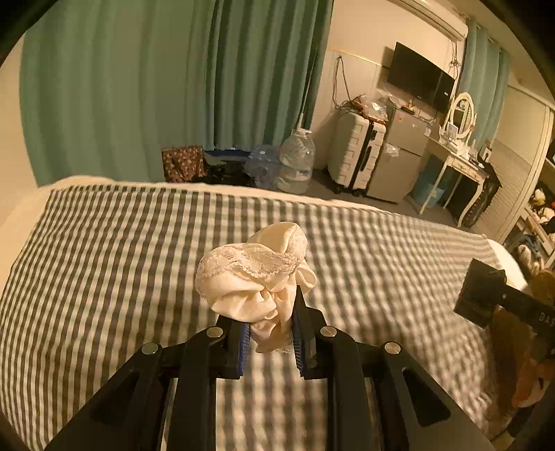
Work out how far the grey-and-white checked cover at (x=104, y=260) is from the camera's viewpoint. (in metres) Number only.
0.23

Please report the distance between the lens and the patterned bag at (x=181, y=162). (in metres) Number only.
1.31

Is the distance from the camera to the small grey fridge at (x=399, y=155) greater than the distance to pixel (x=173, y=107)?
Yes.

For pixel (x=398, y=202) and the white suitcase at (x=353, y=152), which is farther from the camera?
pixel (x=398, y=202)

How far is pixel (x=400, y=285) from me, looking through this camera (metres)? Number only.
0.28

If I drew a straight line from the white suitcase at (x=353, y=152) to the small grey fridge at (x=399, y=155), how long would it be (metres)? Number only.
0.40

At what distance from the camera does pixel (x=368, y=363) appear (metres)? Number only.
0.06

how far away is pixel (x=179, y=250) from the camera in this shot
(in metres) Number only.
0.27

